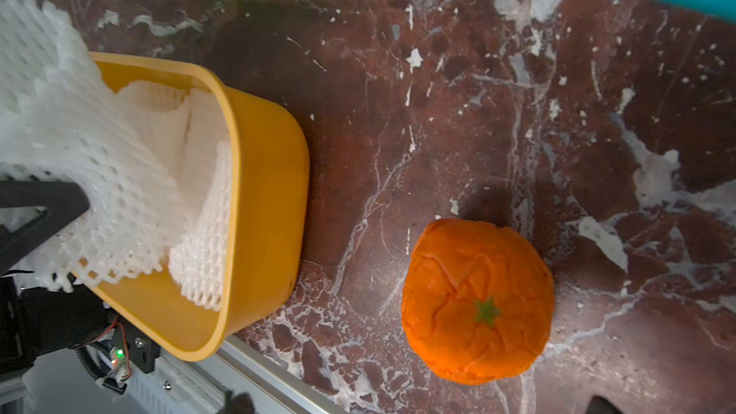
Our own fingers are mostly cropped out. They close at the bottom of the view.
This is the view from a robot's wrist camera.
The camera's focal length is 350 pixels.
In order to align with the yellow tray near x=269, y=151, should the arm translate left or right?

It's left for the yellow tray near x=269, y=151.

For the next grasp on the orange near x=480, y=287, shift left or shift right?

My answer: right.

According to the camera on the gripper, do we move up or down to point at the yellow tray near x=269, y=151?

Up, in its own frame.

